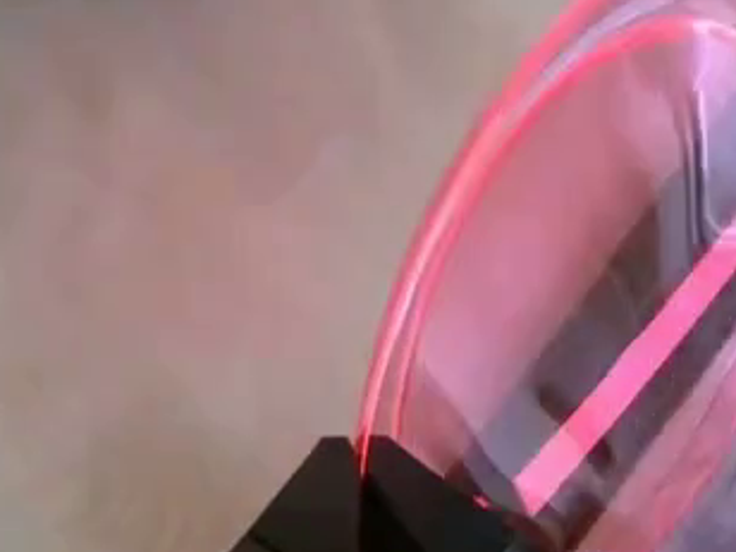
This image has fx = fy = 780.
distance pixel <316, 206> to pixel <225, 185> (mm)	28
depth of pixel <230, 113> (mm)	177
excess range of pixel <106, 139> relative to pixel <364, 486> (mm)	72
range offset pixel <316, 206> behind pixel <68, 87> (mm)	49
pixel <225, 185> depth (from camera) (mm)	182
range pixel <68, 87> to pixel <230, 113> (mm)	39
